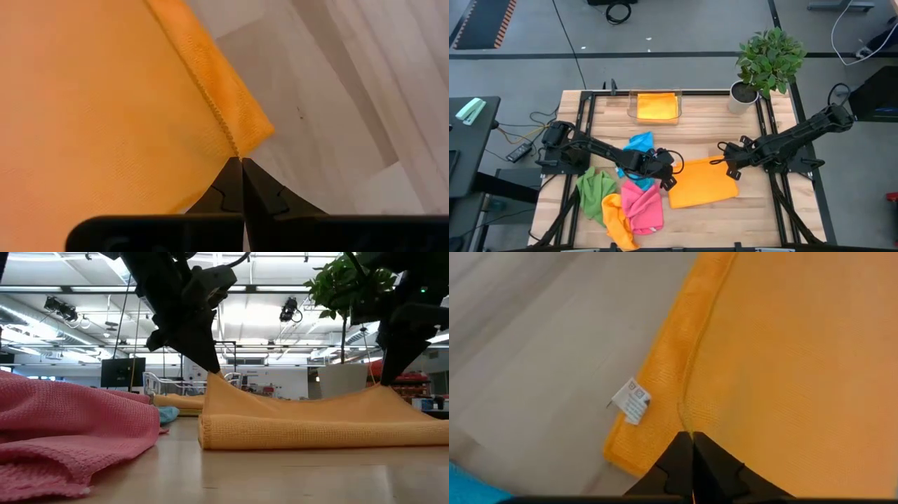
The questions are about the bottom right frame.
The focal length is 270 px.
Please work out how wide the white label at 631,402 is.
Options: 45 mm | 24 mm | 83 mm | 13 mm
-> 24 mm
